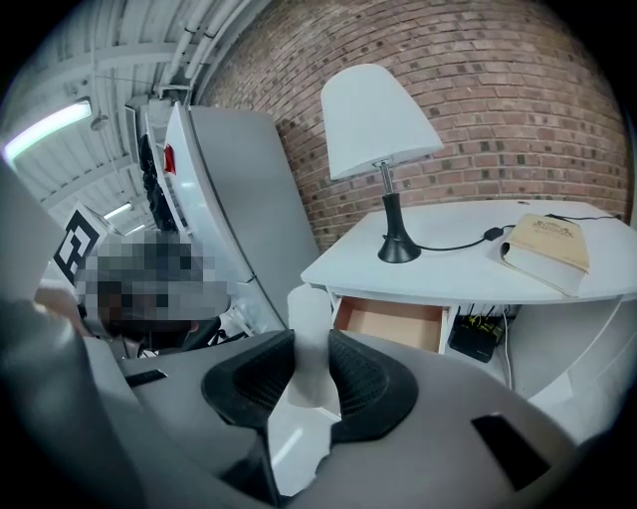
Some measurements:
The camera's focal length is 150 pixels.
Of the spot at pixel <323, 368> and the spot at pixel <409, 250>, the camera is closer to the spot at pixel <323, 368>.
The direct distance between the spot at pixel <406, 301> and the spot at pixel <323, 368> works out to 27.5 centimeters.
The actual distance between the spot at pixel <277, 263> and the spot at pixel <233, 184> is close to 42.5 centimeters.
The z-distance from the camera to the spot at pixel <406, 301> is 29.6 centimeters.
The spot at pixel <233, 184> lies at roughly 56.2 centimeters from the camera.
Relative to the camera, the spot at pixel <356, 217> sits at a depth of 83.8 centimeters.
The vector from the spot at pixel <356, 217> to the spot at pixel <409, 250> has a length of 58.9 centimeters.
